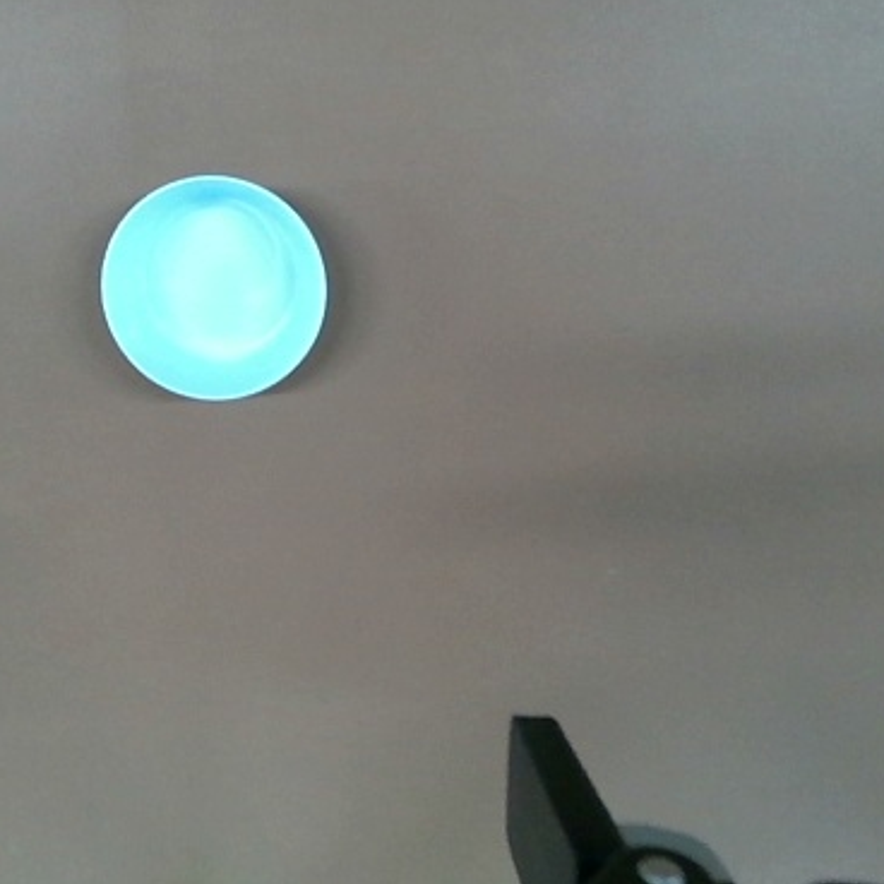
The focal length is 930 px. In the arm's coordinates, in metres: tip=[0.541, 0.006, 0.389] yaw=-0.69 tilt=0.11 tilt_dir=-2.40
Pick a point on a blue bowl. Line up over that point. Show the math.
Blue bowl: at (212, 263)
Going straight down, the gripper lands at: (289, 365)
Error right in the picture ≈ -0.045 m
Error up in the picture ≈ 0.053 m
Picture right, in the arm's axes = (cos(yaw), sin(yaw)) = (cos(-0.69), sin(-0.69)) = (0.771, -0.637)
Picture up, in the arm's axes = (-sin(yaw), cos(yaw)) = (0.637, 0.771)
Move = error right × picture right + error up × picture up = -0.045 × (0.771, -0.637) + 0.053 × (0.637, 0.771) = (-0.001, 0.070) m
Target = tip + move = (0.541, 0.006) + (-0.001, 0.070) = (0.540, 0.076) m
Distance to move = √((-0.001)² + 0.070²) = 0.070 m
Lined up already (within 0.02 m)? 0.070 ≥ 0.02, so no
